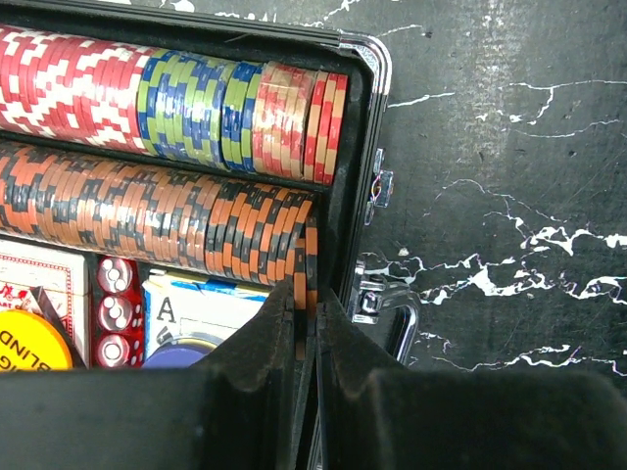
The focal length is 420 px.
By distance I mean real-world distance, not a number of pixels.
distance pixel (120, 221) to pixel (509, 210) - 160 millimetres
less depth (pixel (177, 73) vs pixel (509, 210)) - pixel (177, 73)
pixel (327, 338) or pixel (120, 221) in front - pixel (327, 338)
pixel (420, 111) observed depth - 178 millimetres
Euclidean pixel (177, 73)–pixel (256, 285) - 87 millimetres
